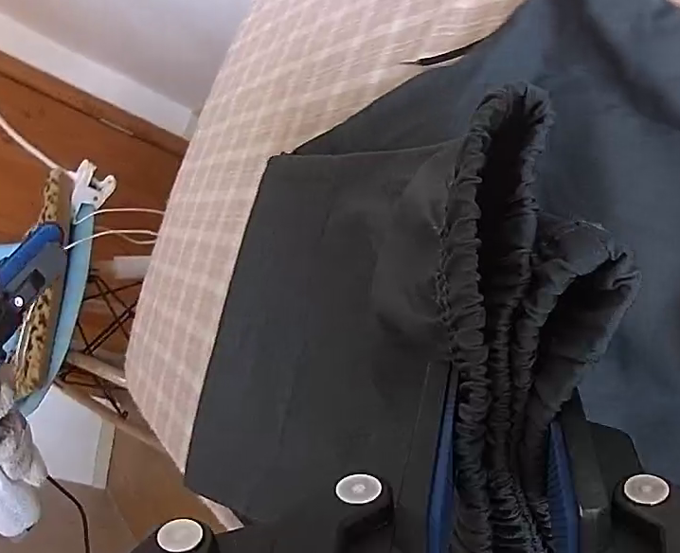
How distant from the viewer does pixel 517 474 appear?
104 mm

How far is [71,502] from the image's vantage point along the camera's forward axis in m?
1.657

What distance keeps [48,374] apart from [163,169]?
45.84 inches

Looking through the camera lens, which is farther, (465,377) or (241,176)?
(241,176)

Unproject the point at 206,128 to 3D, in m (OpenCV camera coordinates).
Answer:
(-0.162, -0.167, 0.659)

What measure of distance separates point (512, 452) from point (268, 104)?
45.9 centimetres

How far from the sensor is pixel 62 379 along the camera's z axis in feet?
3.550

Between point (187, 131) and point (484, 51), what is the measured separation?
1.828m

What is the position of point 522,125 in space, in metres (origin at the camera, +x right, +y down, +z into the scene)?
(0.034, -0.028, 0.102)

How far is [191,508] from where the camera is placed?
4.184 feet

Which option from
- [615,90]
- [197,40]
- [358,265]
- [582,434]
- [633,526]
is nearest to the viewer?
[633,526]

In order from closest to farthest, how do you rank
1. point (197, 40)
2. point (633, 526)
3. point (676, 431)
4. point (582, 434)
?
point (633, 526) < point (582, 434) < point (676, 431) < point (197, 40)

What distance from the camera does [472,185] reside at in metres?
0.104

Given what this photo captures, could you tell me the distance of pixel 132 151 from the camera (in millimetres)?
1797

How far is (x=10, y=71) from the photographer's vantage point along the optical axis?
60.72 inches

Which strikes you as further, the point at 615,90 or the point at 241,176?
the point at 241,176

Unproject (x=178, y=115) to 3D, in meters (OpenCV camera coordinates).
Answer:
(-0.575, -0.527, 1.905)

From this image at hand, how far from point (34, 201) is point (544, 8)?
153.9 centimetres

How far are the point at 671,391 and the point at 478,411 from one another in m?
0.091

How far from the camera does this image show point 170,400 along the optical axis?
50.7cm

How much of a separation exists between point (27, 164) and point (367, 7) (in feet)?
4.611

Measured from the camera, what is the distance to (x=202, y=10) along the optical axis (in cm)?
111.9

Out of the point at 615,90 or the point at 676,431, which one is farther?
the point at 615,90
